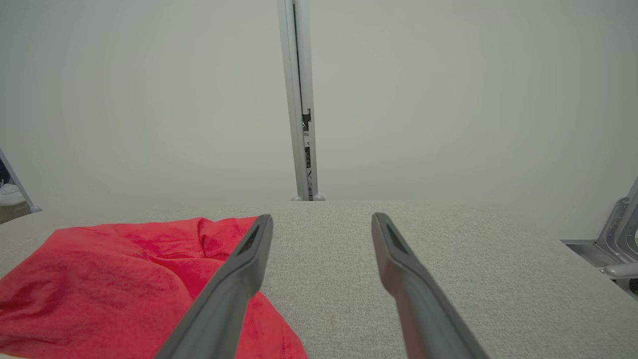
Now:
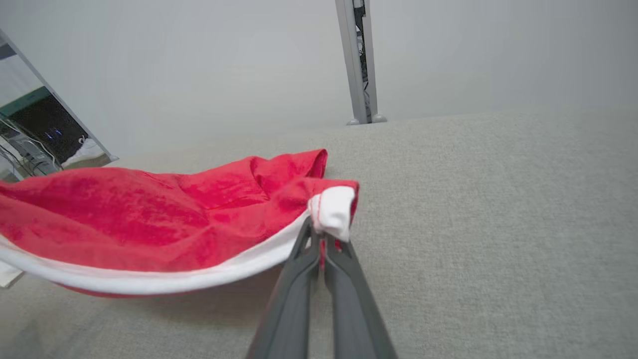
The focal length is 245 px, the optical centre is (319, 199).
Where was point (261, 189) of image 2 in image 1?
[201, 248]
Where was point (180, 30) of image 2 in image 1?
[149, 103]
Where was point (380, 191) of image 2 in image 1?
[309, 253]
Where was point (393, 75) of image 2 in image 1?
[330, 165]
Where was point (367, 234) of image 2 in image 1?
[294, 287]
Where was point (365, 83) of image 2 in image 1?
[308, 168]
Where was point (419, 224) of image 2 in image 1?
[336, 279]
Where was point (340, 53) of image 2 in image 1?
[289, 143]
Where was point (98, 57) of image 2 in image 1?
[56, 110]
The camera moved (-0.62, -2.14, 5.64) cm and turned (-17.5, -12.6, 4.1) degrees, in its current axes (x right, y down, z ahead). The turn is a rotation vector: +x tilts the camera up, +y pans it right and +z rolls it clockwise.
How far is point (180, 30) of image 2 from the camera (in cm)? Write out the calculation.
Match in image 1: (149, 103)
Lens distortion: small
Corrected for the turn = (149, 103) rotated by (17.5, 12.6, -4.1) degrees = (190, 34)
Shift in x = 190 - 180 = 10 px
Pixels from centre = 190 - 319 = -129 px
Depth = (focal length * move right - pixels from centre * move ahead) / shift = (245 * (-0.62) - (-129) * 5.64) / 10 = (-151.9 - (-727.56)) / 10 = 575.66 / 10 = 57.6 cm
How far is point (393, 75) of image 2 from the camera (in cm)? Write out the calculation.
Match in image 1: (330, 165)
Lens distortion: small
Corrected for the turn = (330, 165) rotated by (17.5, 12.6, -4.1) degrees = (384, 77)
Shift in x = 384 - 393 = -9 px, too small to triangulate
Depth by eye ~ 58.5 cm
